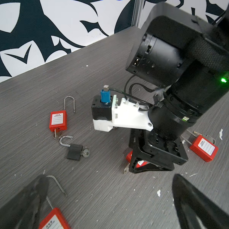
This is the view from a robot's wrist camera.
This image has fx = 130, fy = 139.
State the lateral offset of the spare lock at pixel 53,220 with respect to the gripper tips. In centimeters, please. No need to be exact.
left: 9 centimeters
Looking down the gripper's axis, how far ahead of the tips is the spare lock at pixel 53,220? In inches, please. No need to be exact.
2 inches
